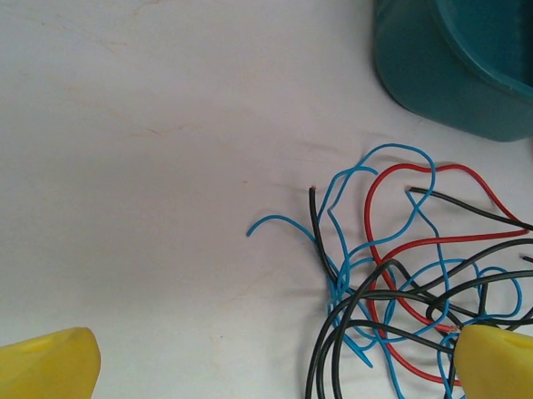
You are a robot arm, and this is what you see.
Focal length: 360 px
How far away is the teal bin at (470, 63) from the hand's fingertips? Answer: Roughly 166 mm.
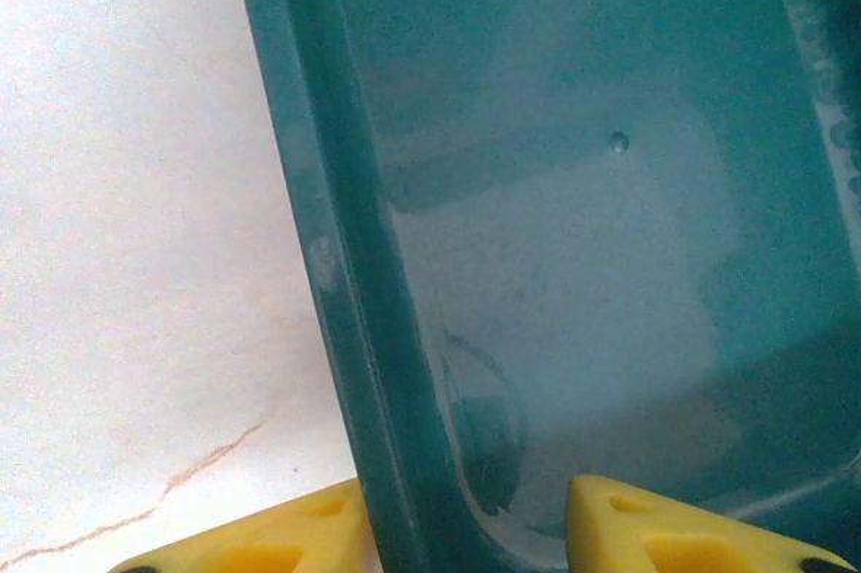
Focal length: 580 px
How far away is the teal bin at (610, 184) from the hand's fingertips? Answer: Roughly 89 mm.
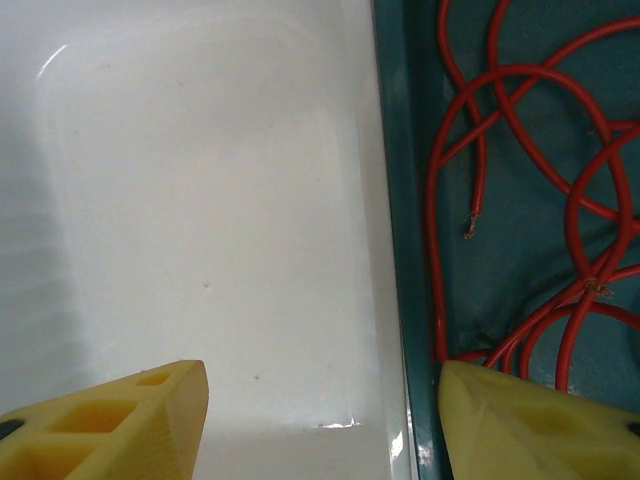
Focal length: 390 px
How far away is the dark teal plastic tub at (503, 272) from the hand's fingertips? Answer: Roughly 85 mm.
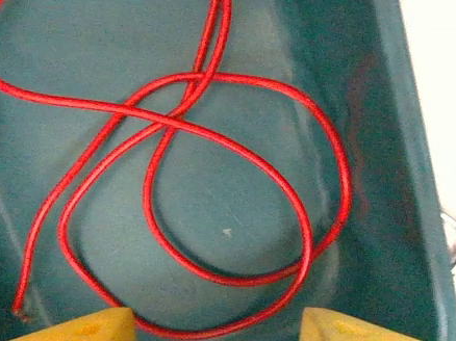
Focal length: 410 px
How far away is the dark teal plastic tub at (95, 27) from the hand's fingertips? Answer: Roughly 119 mm.
